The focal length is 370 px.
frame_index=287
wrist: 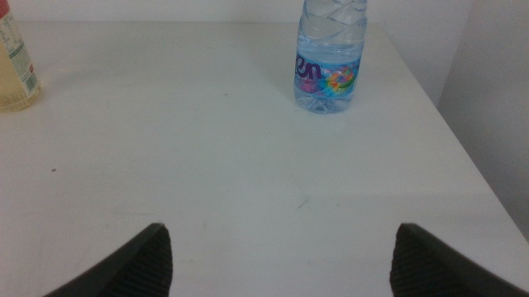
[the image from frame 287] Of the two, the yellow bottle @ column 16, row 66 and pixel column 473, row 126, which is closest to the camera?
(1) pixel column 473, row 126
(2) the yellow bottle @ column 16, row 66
2
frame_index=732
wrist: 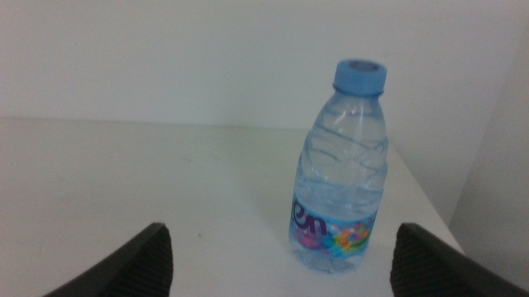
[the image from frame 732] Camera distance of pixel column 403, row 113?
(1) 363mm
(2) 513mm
2
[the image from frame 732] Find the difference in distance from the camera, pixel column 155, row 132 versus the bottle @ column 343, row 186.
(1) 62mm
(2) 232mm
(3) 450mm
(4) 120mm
2
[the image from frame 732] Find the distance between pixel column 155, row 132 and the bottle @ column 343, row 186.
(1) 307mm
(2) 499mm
1
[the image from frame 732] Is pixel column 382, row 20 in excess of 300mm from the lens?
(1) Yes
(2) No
1
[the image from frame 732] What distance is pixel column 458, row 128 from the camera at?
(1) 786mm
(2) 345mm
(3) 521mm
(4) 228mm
3
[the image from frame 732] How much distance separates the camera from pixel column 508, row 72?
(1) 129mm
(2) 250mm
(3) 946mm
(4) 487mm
4
